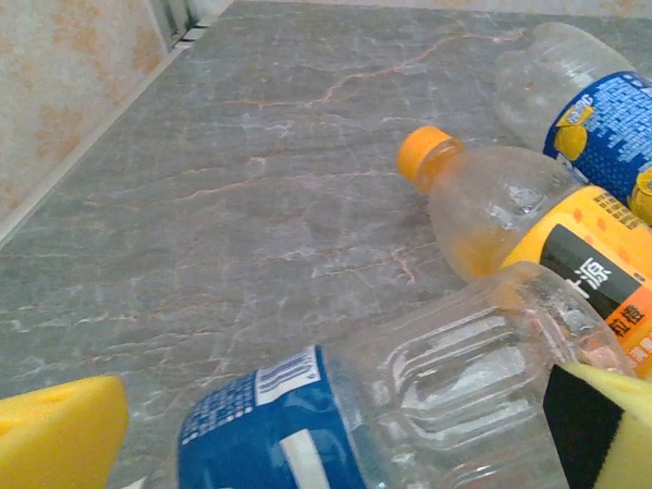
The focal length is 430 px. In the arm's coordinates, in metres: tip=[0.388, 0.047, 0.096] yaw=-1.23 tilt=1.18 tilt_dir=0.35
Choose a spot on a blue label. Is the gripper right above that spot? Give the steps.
Blue label: pixel (271, 428)
Where the gripper would land: (337, 417)
Error right in the image ≈ -0.016 m
Error up in the image ≈ -0.002 m
Image right, in the arm's axes = (cos(yaw), sin(yaw)) = (cos(-1.23), sin(-1.23)) = (0.334, -0.942)
Image up, in the arm's axes = (-sin(yaw), cos(yaw)) = (0.942, 0.334)
Move = error right · image right + error up · image up = -0.016 · (0.334, -0.942) + (-0.002) · (0.942, 0.334) = (-0.007, 0.014) m
New position = tip + move = (0.388, 0.047) + (-0.007, 0.014) = (0.381, 0.061) m
Distance to move = √((-0.007)² + 0.014²) = 0.016 m
Lined up (within 0.02 m)? 0.016 < 0.02, so yes
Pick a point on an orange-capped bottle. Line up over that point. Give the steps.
Orange-capped bottle: pixel (530, 229)
Where the gripper would land: (337, 417)
Error right in the image ≈ 0.071 m
Error up in the image ≈ 0.067 m
Image right, in the arm's axes = (cos(yaw), sin(yaw)) = (cos(-1.23), sin(-1.23)) = (0.334, -0.942)
Image up, in the arm's axes = (-sin(yaw), cos(yaw)) = (0.942, 0.334)
Move = error right · image right + error up · image up = 0.071 · (0.334, -0.942) + 0.067 · (0.942, 0.334) = (0.087, -0.045) m
New position = tip + move = (0.388, 0.047) + (0.087, -0.045) = (0.475, 0.002) m
Distance to move = √(0.087² + (-0.045)²) = 0.098 m
Lined up before the move (within 0.02 m)? 0.098 ≥ 0.02, so no
